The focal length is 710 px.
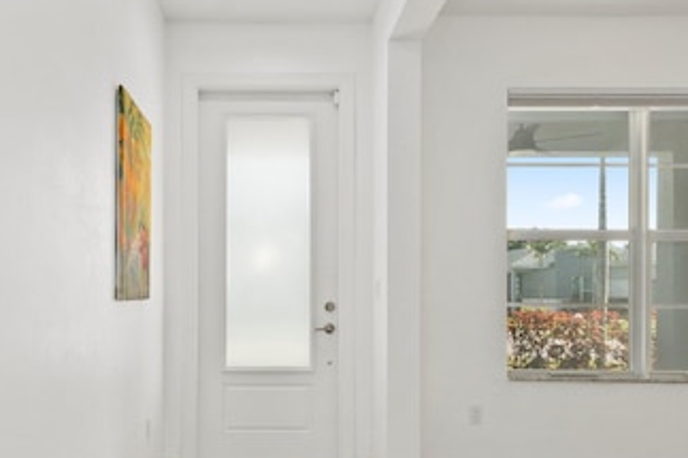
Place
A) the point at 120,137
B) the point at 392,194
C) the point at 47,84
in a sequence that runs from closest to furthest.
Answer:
the point at 47,84 < the point at 120,137 < the point at 392,194

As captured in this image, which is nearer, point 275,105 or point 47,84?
point 47,84

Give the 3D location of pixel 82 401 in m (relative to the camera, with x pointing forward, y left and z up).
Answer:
(2.21, 0.86, -0.57)

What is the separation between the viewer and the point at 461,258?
426cm

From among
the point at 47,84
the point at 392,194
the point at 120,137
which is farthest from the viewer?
the point at 392,194

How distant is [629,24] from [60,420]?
155 inches

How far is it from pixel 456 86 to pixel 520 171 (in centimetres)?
64

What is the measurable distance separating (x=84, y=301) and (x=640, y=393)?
3398 millimetres

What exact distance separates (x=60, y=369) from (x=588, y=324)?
3.34m

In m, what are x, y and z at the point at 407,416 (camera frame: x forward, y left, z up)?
(3.71, -0.33, -0.99)

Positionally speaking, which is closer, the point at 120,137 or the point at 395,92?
the point at 120,137

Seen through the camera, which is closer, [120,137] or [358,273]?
[120,137]

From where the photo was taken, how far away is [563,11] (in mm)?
4347

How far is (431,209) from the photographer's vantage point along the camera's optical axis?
4.26m

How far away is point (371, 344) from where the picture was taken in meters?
4.19

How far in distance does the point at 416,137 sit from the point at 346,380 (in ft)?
4.87

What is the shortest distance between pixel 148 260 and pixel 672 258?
3119 millimetres

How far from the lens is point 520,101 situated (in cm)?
438

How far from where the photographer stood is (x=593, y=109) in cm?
447

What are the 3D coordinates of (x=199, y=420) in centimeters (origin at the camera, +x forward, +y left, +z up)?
(414, 88, -116)

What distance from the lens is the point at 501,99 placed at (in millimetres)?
4352

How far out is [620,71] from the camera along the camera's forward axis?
445cm

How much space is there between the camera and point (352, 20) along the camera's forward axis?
14.1 feet
